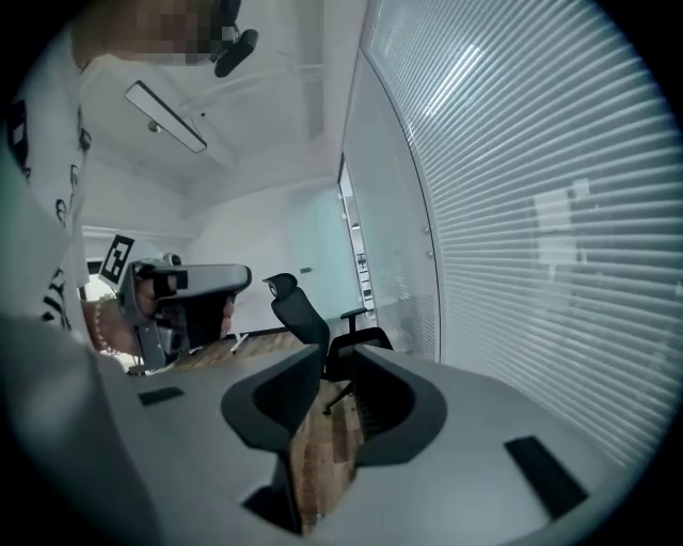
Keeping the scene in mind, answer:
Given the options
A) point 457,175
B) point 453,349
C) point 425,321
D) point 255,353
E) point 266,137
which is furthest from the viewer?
point 266,137

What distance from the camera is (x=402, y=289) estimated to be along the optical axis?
992 mm

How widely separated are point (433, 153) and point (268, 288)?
106.56 inches

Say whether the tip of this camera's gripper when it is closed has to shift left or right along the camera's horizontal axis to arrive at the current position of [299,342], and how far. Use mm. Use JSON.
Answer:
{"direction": "left", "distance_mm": 637}

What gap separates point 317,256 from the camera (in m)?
2.582

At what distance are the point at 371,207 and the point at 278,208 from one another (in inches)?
74.55

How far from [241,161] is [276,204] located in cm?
123.4

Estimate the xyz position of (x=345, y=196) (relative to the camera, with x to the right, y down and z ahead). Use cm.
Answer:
(5.0, -122.6, 259.5)

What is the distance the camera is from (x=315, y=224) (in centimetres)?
256.0

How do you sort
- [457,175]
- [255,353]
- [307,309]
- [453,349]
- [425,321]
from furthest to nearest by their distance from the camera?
[255,353] → [307,309] → [425,321] → [453,349] → [457,175]

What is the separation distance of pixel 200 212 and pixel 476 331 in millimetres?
3902

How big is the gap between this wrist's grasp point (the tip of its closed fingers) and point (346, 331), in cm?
237.2

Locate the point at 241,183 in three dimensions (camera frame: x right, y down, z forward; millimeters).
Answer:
(-1815, -1532, 2427)

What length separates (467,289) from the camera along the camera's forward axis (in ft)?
1.519

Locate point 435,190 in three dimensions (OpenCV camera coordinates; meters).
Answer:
(0.349, -0.292, 0.515)

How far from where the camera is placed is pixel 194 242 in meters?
2.367

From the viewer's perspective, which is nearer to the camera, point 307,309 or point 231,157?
point 307,309

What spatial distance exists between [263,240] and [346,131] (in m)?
2.010

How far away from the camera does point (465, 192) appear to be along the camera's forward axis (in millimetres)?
386

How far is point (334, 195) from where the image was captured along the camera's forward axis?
8.443ft

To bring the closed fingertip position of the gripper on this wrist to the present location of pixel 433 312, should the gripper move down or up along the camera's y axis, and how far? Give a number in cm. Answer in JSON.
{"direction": "down", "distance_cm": 15.8}

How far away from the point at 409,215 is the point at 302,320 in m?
0.917

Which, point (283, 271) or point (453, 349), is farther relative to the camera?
point (283, 271)

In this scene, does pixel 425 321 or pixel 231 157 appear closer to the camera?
pixel 425 321

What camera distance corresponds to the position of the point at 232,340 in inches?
96.71

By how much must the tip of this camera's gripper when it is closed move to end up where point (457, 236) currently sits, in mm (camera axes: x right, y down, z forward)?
(396, -163, 364)

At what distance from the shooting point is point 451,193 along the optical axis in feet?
1.456
